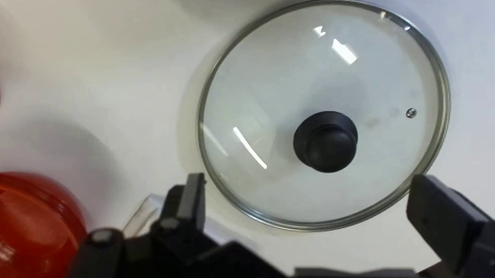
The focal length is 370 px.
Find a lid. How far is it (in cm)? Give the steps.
Location: (324, 110)
Edges: (199, 115), (448, 115)
Apparent size = 448 - 199 = 249 px
True size ≈ 24.5 cm
Depth = focal length × true size / apparent size = 370 × 24.5 / 249 = 36.4 cm
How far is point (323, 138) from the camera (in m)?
0.332
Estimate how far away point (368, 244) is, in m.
0.439
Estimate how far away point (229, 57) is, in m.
0.349
